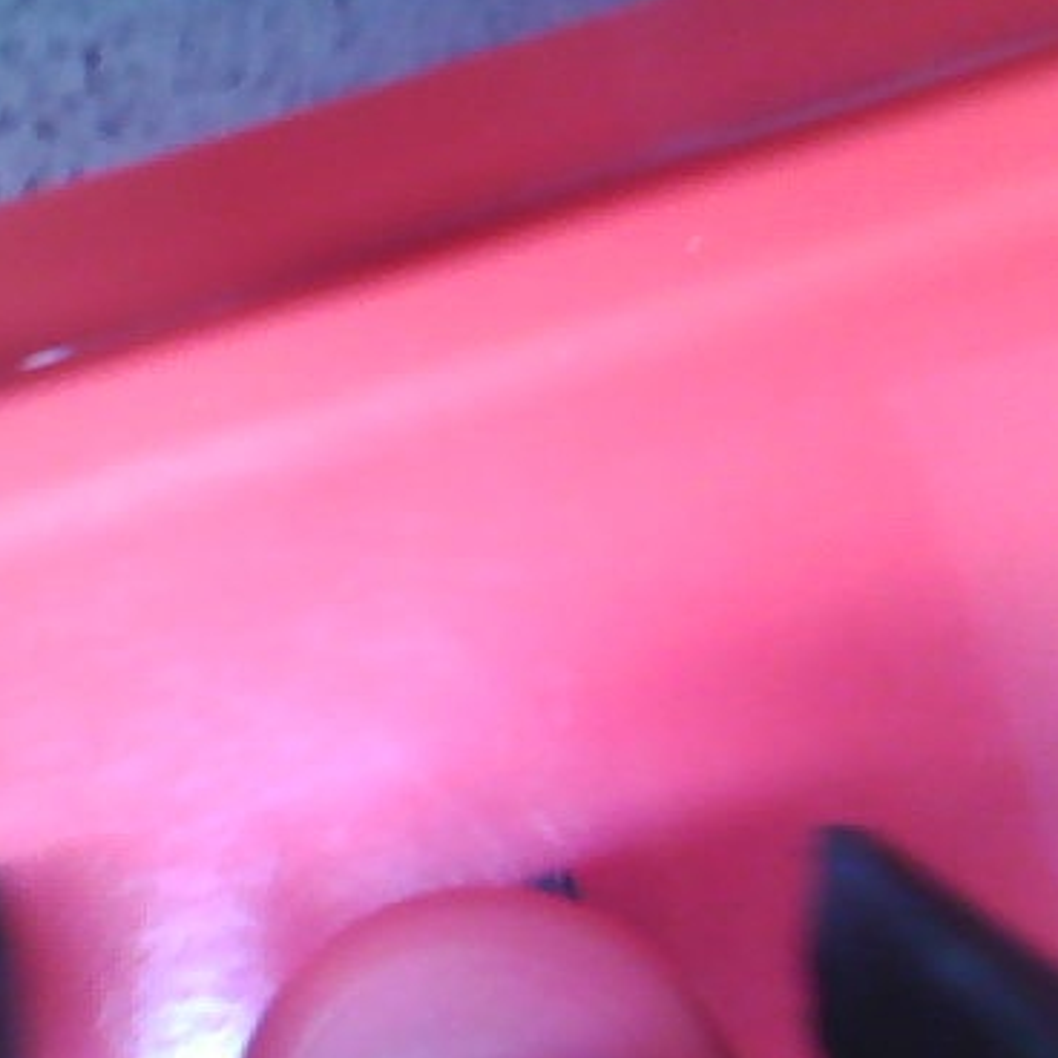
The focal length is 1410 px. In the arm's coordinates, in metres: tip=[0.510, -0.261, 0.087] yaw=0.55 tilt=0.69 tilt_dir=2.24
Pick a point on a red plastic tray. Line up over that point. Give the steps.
Red plastic tray: at (861, 467)
Going straight down, the gripper lands at: (433, 959)
Error right in the image ≈ 0.051 m
Error up in the image ≈ 0.062 m
Image right, in the arm's axes = (cos(yaw), sin(yaw)) = (cos(0.55), sin(0.55)) = (0.853, 0.523)
Image up, in the arm's axes = (-sin(yaw), cos(yaw)) = (-0.523, 0.853)
Move = error right * image right + error up * image up = 0.051 * (0.853, 0.523) + 0.062 * (-0.523, 0.853) = (0.011, 0.080) m
Target = tip + move = (0.510, -0.261) + (0.011, 0.080) = (0.521, -0.181) m
Distance to move = sqrt(0.011^2 + 0.080^2) = 0.081 m
Lined up already (within 0.02 m)? 0.081 >= 0.02, so no
